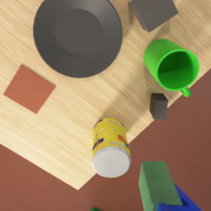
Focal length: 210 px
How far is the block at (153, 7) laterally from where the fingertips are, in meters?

Estimate: 0.111 meters right.

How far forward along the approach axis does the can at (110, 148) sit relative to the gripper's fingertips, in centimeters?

Still 24.4 centimeters.

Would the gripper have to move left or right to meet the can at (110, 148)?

That's right.

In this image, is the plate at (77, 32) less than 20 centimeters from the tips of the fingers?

No

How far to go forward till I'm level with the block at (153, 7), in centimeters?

The block at (153, 7): 29.6 centimeters.

